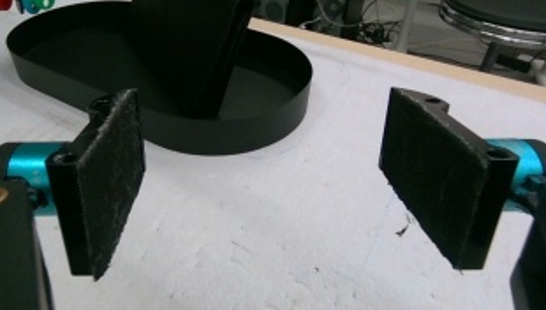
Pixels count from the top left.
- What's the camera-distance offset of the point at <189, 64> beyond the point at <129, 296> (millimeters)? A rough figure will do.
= 113
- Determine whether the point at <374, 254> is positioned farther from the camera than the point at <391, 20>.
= no
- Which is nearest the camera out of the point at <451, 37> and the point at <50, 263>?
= point at <50, 263>
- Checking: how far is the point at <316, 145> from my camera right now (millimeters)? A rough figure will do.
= 279
